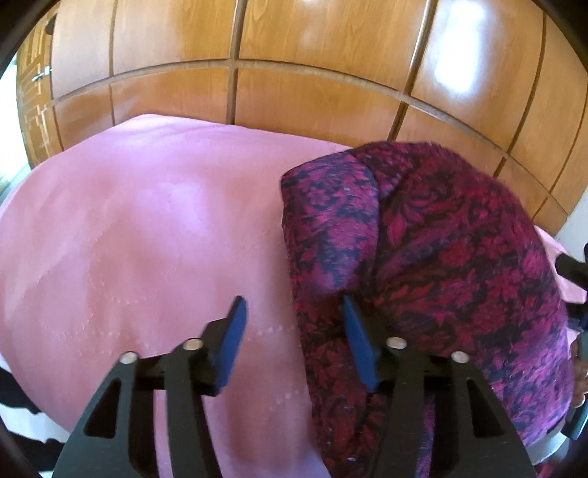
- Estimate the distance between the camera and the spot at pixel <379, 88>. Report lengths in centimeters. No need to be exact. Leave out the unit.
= 40
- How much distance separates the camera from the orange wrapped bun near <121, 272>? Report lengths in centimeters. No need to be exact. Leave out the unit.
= Not in the image
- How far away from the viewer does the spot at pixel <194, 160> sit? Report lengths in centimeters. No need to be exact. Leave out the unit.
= 34
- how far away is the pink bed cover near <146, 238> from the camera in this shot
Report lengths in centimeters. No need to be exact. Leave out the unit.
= 21
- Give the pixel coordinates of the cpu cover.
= Can't see any cpu cover
